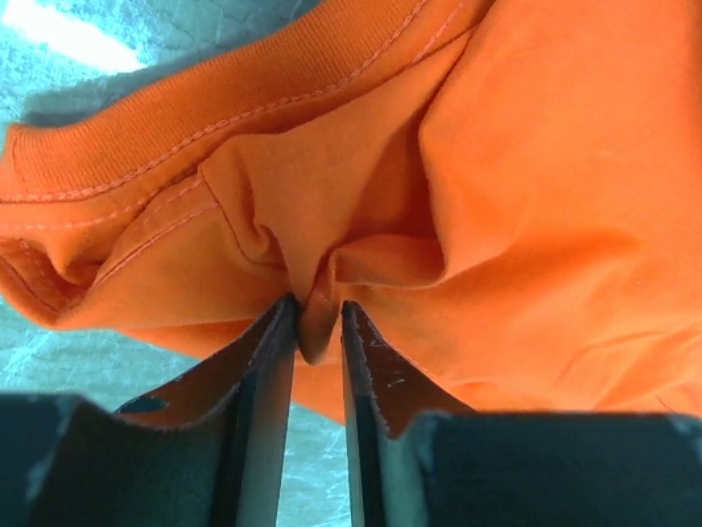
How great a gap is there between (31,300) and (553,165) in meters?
0.154

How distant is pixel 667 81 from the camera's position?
0.138 metres

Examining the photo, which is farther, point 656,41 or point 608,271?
point 608,271

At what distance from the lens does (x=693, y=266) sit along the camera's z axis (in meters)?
0.174

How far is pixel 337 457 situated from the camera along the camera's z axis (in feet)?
0.809

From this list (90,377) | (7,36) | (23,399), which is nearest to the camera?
(23,399)

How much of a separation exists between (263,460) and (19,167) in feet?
0.316

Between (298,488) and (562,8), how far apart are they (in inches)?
9.11

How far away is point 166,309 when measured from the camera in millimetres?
148

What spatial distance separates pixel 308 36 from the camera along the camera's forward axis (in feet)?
0.392

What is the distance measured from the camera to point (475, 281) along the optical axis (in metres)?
0.163

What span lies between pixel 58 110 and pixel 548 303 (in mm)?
152

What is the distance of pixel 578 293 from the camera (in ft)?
0.564

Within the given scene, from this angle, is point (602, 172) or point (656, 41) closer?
point (656, 41)

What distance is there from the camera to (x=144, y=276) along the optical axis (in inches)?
5.55

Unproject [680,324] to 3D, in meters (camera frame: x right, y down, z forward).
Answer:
(0.120, 0.022, 0.190)

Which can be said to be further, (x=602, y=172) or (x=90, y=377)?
(x=90, y=377)

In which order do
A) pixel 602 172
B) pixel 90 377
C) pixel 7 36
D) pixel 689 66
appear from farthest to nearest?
pixel 90 377
pixel 602 172
pixel 689 66
pixel 7 36

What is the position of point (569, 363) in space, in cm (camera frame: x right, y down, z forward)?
(7.9, 3.6, 18.9)

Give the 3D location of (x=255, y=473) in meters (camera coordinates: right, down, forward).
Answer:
(-0.015, 0.032, 0.079)

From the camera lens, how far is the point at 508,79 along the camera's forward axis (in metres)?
0.131

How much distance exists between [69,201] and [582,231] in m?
0.151

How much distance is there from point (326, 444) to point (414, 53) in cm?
17.7
